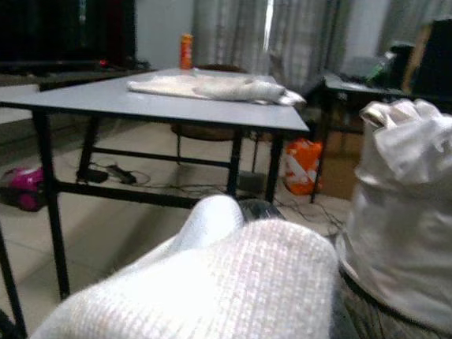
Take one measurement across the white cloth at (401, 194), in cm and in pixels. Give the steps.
True size ≈ 39.6 cm
Endpoints: (401, 102), (401, 313)
Apparent size = 313 - 102 = 211 px
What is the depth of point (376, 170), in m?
0.607
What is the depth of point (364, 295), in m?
0.605
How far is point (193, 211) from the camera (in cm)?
8.8
